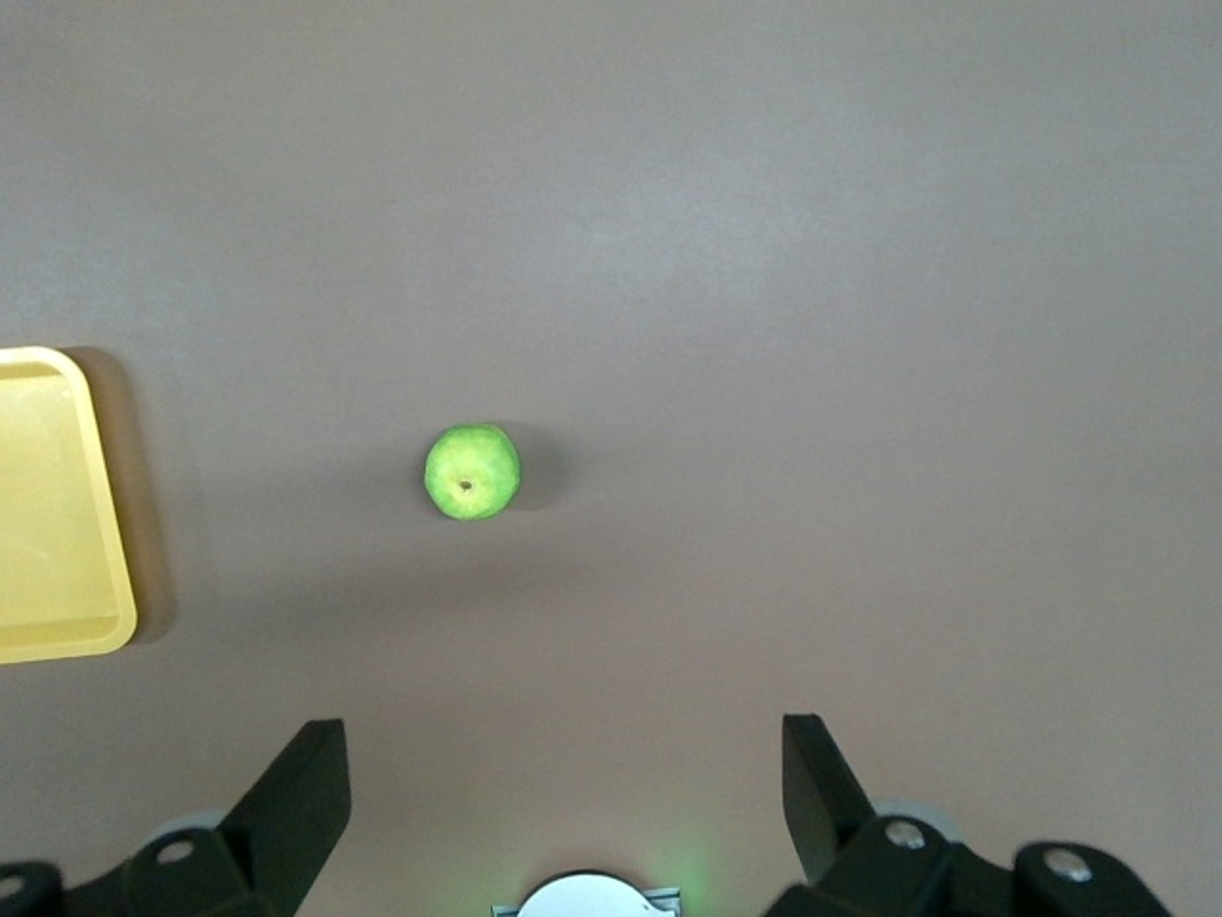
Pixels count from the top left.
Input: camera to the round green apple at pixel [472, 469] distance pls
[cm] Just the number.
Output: 58
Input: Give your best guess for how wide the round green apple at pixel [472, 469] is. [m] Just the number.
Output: 0.07
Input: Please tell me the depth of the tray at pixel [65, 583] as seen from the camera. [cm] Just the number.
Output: 65
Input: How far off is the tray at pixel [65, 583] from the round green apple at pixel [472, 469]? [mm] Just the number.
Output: 393
